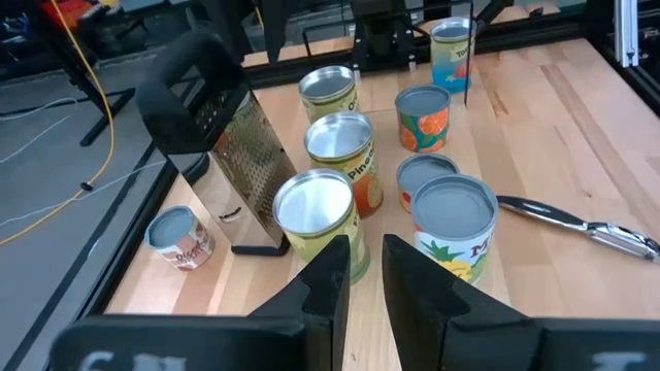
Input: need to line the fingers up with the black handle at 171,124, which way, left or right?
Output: left
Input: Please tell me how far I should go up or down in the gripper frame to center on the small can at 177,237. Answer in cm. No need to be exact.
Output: down: 14
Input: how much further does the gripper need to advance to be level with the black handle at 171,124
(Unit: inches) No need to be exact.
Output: 7
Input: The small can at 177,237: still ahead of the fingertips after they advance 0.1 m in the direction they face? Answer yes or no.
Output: Yes.
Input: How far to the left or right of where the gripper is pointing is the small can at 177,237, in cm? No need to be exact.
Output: left: 20
